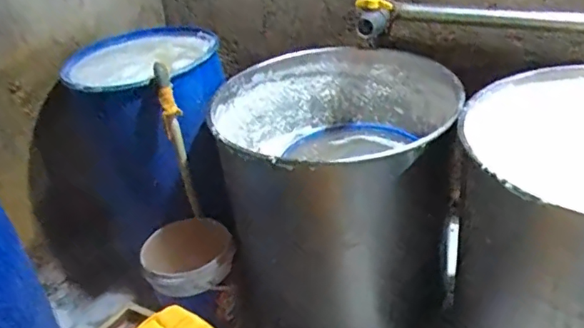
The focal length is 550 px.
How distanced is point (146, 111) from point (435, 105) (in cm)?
102.7

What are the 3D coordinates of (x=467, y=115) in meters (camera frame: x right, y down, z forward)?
(0.489, -0.134, 1.545)

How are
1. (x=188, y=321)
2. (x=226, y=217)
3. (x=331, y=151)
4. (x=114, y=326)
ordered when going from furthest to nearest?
(x=331, y=151) → (x=226, y=217) → (x=114, y=326) → (x=188, y=321)

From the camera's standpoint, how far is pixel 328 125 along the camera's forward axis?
2.199 metres

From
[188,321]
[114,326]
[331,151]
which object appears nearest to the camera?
[188,321]

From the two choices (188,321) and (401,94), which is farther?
(401,94)

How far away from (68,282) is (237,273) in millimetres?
870

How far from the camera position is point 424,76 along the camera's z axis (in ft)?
6.425

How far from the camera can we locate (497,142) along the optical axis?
4.709 ft

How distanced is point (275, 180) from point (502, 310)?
736mm

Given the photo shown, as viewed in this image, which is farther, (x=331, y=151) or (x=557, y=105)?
(x=331, y=151)

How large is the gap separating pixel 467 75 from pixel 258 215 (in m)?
0.890

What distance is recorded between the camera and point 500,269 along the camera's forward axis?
61.29 inches

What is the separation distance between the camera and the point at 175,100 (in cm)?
176.7

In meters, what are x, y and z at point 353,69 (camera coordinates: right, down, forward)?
(0.230, -0.357, 2.092)

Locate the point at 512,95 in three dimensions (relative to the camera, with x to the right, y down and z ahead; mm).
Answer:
(659, -205, 1651)

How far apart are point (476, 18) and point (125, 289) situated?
1549 mm

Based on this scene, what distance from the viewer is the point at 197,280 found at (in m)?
1.843

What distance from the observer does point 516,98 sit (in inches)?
64.35

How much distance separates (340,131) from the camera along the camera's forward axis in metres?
2.135

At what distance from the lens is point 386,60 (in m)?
2.039

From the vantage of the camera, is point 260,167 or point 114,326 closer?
point 114,326

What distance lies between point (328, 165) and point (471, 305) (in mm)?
621
